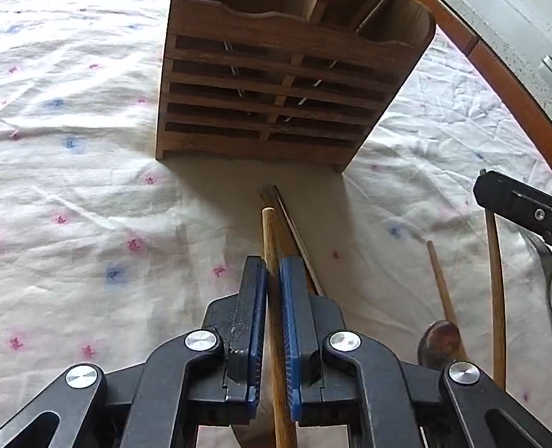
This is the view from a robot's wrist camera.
How far does the surface at column 45, row 39 lie from the point of view of this shot?
=> 26.4 cm
Estimate the distance from the camera to the surface at column 396, row 108.
=> 35.9 cm
Say whether the surface at column 525, row 159 sits closer to the lens than the surface at column 8, row 379 does. Return a boolean.
=> false
Taking 60 cm as the threshold, is the surface at column 383, row 134 beyond it from the camera? Return a boolean.
=> false
what depth is the surface at column 278, row 117 at
=> 23.4 cm
What depth would a depth sensor at the camera report for the surface at column 112, row 36?
=> 29.1 cm
